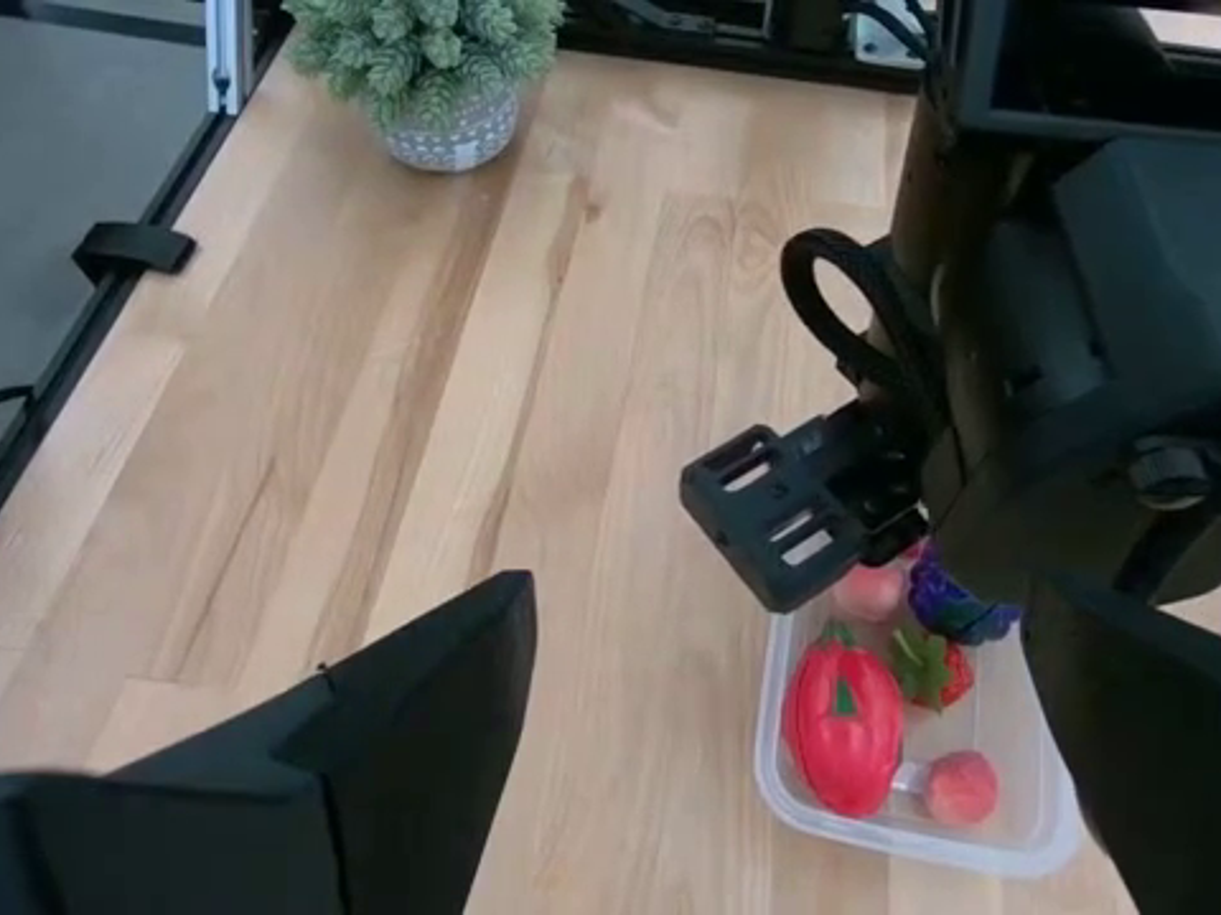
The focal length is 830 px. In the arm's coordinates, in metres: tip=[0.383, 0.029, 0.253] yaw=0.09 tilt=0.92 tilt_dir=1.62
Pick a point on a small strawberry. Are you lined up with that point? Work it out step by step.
Small strawberry: pixel (929, 659)
Spot straight below the gripper: (693, 857)
Error right in the picture ~ 0.096 m
Error up in the picture ~ 0.071 m
Picture right, in the arm's axes = (cos(yaw), sin(yaw)) = (cos(0.09), sin(0.09)) = (0.996, 0.090)
Picture up, in the arm's axes = (-sin(yaw), cos(yaw)) = (-0.090, 0.996)
Move = error right * picture right + error up * picture up = 0.096 * (0.996, 0.090) + 0.071 * (-0.090, 0.996) = (0.089, 0.079) m
Goal = tip + move = (0.383, 0.029) + (0.089, 0.079) = (0.472, 0.108) m
Distance to move = sqrt(0.089**2 + 0.079**2) = 0.119 m
Lined up (within 0.02 m)? 0.119 >= 0.02, so no
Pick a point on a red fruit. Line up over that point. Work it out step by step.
Red fruit: pixel (843, 700)
Spot straight below the gripper: (693, 857)
Error right in the picture ~ 0.055 m
Error up in the picture ~ 0.049 m
Picture right, in the arm's axes = (cos(yaw), sin(yaw)) = (cos(0.09), sin(0.09)) = (0.996, 0.090)
Picture up, in the arm's axes = (-sin(yaw), cos(yaw)) = (-0.090, 0.996)
Move = error right * picture right + error up * picture up = 0.055 * (0.996, 0.090) + 0.049 * (-0.090, 0.996) = (0.050, 0.054) m
Goal = tip + move = (0.383, 0.029) + (0.050, 0.054) = (0.433, 0.083) m
Distance to move = sqrt(0.050**2 + 0.054**2) = 0.074 m
Lined up to begin with (within 0.02 m)? 0.074 >= 0.02, so no
